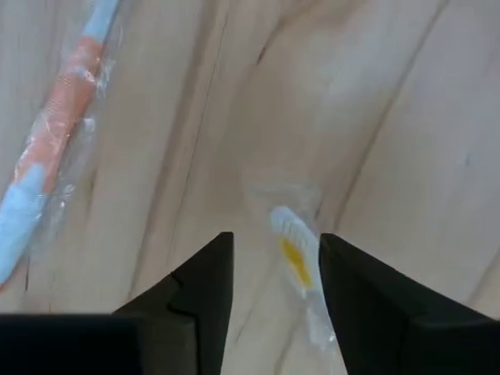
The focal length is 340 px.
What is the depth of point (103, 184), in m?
0.135
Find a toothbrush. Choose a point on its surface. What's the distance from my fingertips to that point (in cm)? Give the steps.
Where the fingertips would meet: pixel (278, 245), depth ≈ 10.9 cm
Toothbrush: pixel (72, 92), depth ≈ 12.7 cm
Forward = object depth − fingertip depth = 12.7 − 10.9 = 1.8 cm
Right of the fingertips ≈ -7.6 cm
Down from the fingertips ≈ -5.5 cm
Distance = √(forward² + right² + down²) = √(1.8² + (-7.6)² + (-5.5)²) = 9.6 cm
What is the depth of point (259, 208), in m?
0.133
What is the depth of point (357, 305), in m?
0.076
